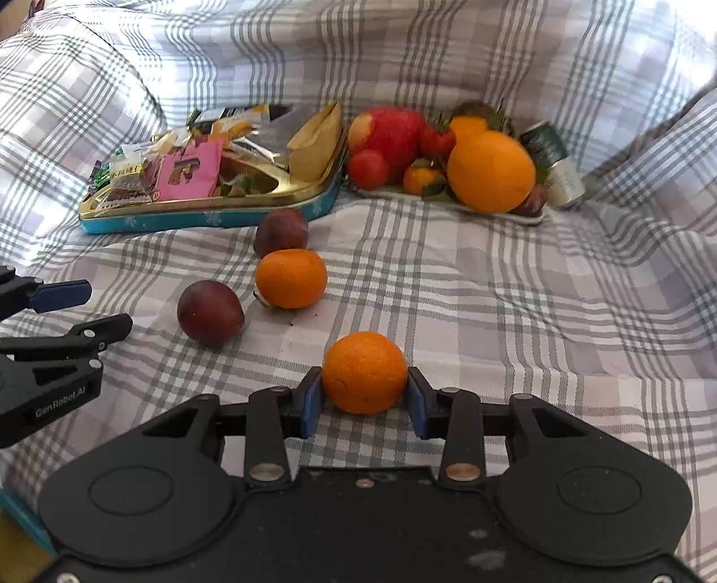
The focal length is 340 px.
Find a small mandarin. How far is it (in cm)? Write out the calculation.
Location: (364, 372)
Opposite edges: (321, 371), (407, 375)
Span in pixels = √((407 - 321)² + (375 - 371)²) = 86 px
True span ≈ 3.4 cm
Distance from the camera = focal length × true span / span in pixels = 340 × 3.4 / 86 = 13.4 cm
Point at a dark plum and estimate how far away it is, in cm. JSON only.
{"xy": [210, 311], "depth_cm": 16.5}
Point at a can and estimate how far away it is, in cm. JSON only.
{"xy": [553, 157], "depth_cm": 29.6}
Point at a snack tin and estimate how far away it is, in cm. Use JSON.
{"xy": [210, 219], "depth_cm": 24.8}
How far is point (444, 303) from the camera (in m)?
0.205
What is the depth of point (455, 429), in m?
0.074
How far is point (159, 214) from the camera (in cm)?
24.7
